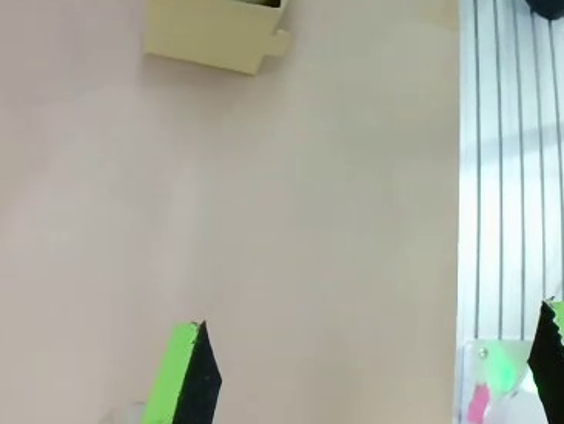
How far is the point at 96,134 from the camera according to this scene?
1.201 ft

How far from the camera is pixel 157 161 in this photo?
1.221 ft

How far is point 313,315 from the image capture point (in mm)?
375

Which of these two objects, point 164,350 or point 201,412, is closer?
point 201,412

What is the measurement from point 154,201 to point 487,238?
1.235 ft

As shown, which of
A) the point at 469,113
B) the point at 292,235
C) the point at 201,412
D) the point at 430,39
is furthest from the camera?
the point at 469,113

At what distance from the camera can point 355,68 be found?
1.381 ft

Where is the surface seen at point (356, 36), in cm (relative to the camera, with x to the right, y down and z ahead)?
(5.8, -14.0, 42.7)

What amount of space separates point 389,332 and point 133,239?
18.7cm

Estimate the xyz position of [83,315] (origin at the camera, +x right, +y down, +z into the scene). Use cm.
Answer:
(-12.8, 6.6, 34.2)

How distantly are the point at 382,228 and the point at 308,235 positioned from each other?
0.184ft

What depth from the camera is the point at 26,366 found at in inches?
12.85

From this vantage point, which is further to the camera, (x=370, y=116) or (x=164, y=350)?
(x=370, y=116)

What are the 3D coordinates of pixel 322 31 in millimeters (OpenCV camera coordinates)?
(30, -141, 421)

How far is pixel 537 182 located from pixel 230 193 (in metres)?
0.41

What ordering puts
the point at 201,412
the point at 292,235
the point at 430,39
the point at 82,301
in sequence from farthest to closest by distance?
the point at 430,39 > the point at 292,235 > the point at 82,301 > the point at 201,412

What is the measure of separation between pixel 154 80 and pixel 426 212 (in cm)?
22.1

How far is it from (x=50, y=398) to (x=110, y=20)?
0.27 m

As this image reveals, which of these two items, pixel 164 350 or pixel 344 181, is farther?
pixel 344 181

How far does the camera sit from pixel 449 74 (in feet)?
1.45

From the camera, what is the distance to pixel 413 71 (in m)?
0.43

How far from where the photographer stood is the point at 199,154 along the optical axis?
1.245 ft

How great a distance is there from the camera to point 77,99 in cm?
36.8
